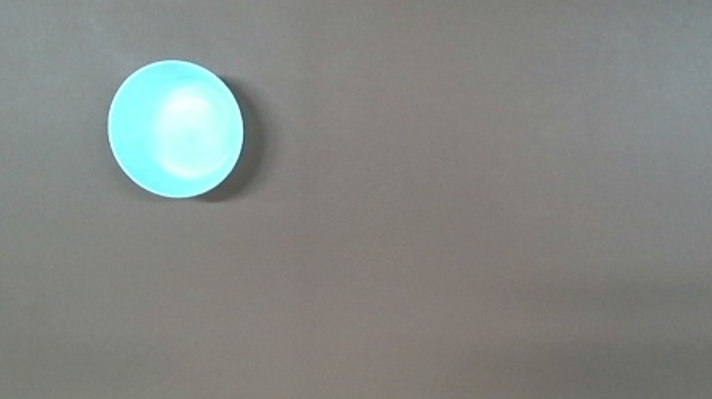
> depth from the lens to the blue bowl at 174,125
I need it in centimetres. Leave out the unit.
57.3
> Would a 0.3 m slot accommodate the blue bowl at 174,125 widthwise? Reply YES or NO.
YES
